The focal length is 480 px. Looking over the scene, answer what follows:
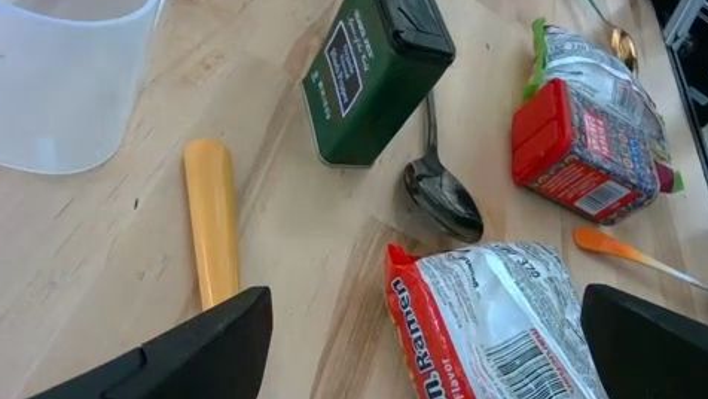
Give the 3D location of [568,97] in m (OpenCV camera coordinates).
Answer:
(0.135, -0.064, 0.296)

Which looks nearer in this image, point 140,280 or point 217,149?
point 140,280

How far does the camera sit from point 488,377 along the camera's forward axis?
0.177 meters

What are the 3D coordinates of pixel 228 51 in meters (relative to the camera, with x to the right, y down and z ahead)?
(-0.066, -0.078, 0.263)

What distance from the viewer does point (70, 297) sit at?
0.172 m

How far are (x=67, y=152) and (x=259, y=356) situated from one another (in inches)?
4.99

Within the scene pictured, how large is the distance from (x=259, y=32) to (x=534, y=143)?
0.178 meters

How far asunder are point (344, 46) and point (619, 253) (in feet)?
0.727

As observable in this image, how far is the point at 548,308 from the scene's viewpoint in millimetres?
200

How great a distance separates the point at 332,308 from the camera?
20.9 cm

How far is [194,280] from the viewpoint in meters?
0.192

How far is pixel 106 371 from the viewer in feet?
0.225

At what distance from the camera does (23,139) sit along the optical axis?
16.9cm

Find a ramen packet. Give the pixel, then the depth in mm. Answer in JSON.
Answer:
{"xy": [500, 358], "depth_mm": 182}

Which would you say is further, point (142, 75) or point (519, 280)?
point (142, 75)

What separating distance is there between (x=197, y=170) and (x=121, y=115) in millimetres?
38

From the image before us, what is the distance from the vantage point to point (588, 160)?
27.8 centimetres

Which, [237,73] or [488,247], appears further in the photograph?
[237,73]
